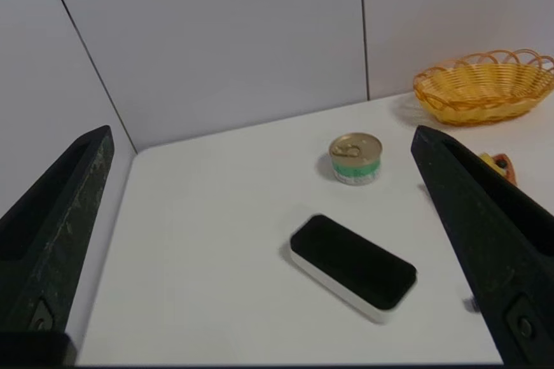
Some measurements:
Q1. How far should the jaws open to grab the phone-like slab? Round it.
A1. 6 cm

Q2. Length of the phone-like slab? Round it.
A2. 12 cm

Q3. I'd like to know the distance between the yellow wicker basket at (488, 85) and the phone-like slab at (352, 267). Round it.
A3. 35 cm

